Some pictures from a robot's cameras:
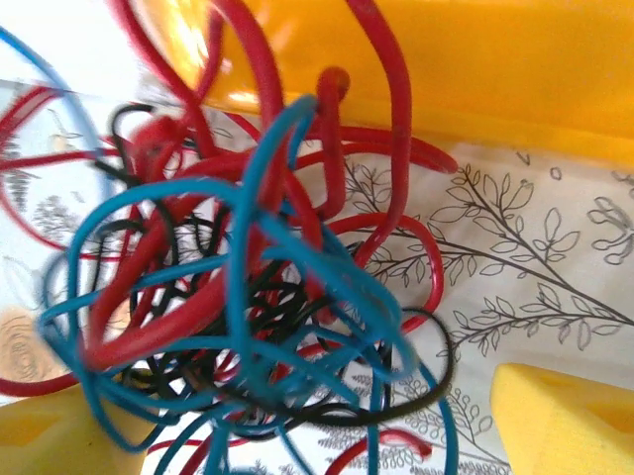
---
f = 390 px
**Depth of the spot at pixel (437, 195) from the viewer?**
10.2 cm

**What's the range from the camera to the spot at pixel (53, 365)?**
15.3 cm

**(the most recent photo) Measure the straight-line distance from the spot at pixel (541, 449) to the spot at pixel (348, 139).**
8.1 cm

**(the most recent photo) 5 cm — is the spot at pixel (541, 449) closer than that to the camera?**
nope

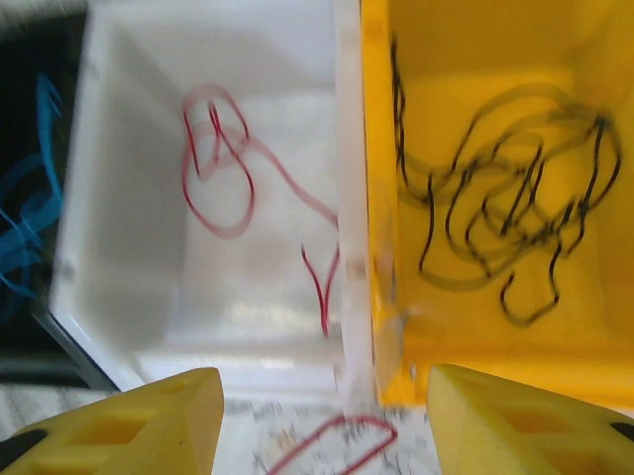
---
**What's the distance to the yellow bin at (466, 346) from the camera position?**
18.8 cm

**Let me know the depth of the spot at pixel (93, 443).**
6.1 cm

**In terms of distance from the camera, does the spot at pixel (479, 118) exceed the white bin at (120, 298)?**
yep

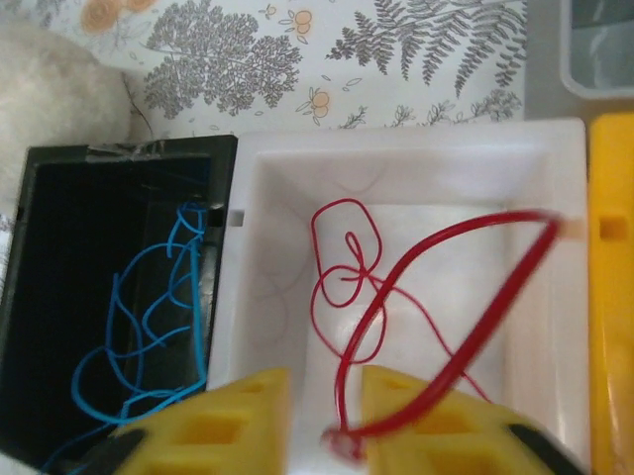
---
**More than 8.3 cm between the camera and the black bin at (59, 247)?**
yep

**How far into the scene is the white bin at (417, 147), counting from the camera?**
13.2 cm

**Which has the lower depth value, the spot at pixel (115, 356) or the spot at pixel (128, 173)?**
the spot at pixel (128, 173)

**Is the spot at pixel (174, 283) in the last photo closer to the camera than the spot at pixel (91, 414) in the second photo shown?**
nope

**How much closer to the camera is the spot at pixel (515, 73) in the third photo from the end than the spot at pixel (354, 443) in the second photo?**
10.2 cm

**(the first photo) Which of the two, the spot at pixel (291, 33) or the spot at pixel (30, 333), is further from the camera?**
the spot at pixel (30, 333)

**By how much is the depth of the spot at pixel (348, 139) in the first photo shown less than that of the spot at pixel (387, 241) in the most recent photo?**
10.4 cm

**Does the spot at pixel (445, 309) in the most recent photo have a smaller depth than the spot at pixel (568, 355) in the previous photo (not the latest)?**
nope

